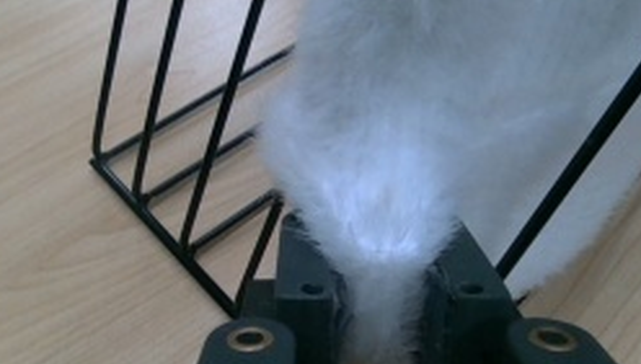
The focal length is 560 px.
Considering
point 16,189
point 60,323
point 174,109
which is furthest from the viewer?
point 174,109

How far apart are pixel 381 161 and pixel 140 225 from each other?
0.148 meters

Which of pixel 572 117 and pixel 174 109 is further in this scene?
pixel 174 109

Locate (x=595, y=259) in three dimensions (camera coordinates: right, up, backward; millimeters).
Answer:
(104, -30, -213)

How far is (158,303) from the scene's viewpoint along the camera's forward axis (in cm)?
19.6

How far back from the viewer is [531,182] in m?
0.115

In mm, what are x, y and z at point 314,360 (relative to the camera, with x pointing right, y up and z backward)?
(-1, -25, -77)

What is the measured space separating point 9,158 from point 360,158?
0.655 ft

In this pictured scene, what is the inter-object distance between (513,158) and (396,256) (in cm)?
3.5

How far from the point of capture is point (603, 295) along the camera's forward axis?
0.204 meters

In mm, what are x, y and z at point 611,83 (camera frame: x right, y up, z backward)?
(55, 19, -109)

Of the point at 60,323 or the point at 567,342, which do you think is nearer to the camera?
the point at 567,342

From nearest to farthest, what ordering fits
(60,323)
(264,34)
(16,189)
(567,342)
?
1. (567,342)
2. (60,323)
3. (16,189)
4. (264,34)

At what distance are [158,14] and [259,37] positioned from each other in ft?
0.191

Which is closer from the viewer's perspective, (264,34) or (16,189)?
(16,189)

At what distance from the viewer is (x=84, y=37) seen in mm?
290

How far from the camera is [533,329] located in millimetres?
71

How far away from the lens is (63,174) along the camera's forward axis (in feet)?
0.760

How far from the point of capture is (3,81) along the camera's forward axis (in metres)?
0.267

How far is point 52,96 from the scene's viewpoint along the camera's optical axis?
261 mm

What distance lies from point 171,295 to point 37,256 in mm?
55

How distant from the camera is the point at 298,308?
76 millimetres
